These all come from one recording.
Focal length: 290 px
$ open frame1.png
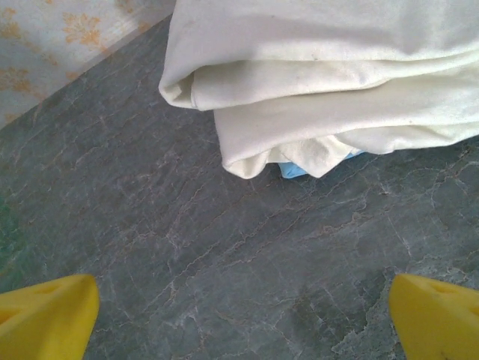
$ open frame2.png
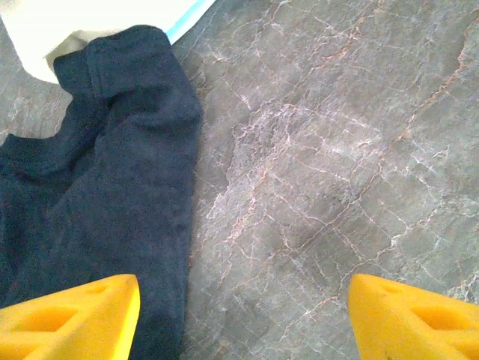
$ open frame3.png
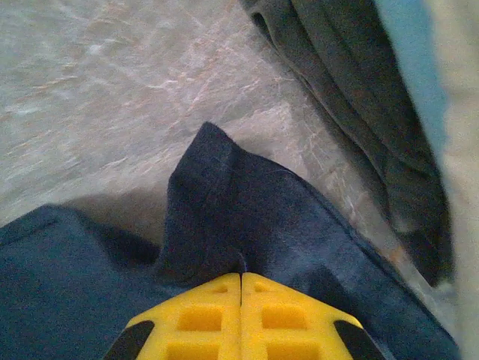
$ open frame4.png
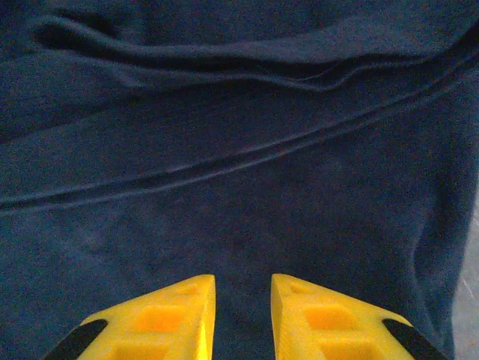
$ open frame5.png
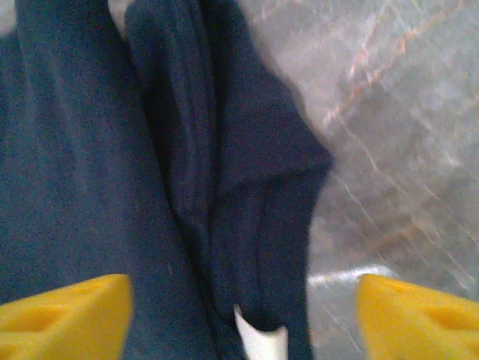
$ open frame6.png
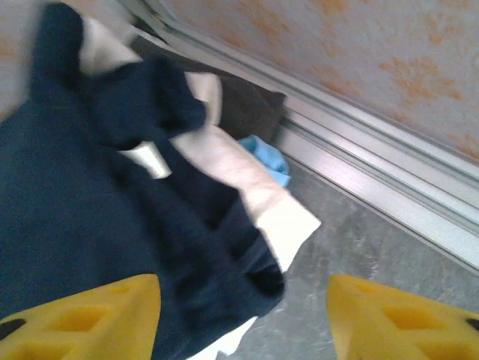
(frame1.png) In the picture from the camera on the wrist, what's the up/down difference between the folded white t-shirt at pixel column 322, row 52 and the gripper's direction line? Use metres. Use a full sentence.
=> The gripper's vertical error to the folded white t-shirt at pixel column 322, row 52, expressed in its own frame, is 0.064 m up.
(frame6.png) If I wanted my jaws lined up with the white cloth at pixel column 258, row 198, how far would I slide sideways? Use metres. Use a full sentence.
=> The left/right gap between the gripper fingers and the white cloth at pixel column 258, row 198 measures 0.010 m right.
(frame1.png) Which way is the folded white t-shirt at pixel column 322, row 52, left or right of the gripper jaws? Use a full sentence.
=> Compared with the jaws, the folded white t-shirt at pixel column 322, row 52 is off to the right.
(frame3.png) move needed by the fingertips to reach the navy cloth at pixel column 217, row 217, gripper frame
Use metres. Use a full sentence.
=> Measured from the fingertips in the gripper frame, the navy cloth at pixel column 217, row 217 lies 0.011 m left, 0.001 m up and 0.038 m forward.
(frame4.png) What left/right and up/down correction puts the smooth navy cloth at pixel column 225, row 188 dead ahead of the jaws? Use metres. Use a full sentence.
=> Lining up the fingers on the smooth navy cloth at pixel column 225, row 188 means moving them 0.008 m left and 0.013 m up.
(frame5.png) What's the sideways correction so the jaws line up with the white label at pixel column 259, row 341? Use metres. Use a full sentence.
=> Measured sideways from the fingers, the position of the white label at pixel column 259, row 341 is 0.007 m right.
